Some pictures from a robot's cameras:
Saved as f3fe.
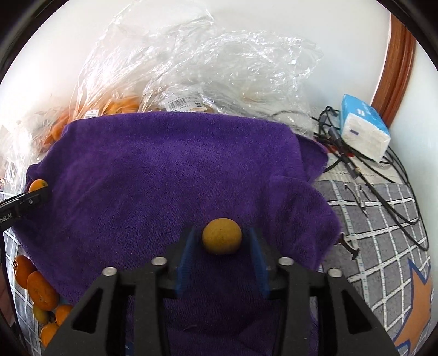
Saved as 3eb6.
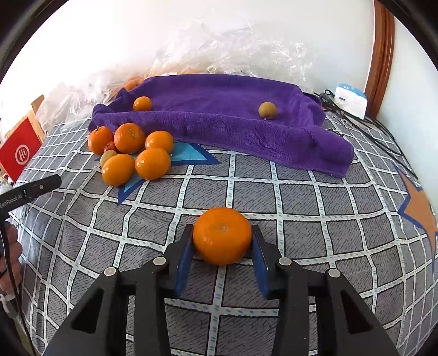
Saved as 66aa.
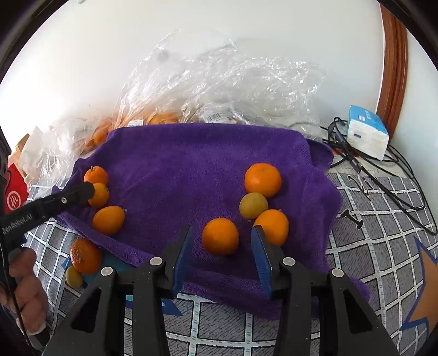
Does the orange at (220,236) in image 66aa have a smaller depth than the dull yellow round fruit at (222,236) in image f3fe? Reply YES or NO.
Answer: NO
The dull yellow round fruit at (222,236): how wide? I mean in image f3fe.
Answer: 2.8 cm
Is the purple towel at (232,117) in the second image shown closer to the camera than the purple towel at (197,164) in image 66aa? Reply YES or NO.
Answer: YES
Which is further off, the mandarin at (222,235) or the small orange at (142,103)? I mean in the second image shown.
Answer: the small orange
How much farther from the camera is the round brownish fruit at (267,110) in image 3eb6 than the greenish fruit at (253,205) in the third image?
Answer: 6.6 cm
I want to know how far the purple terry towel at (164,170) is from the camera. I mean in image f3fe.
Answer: 16.5 cm
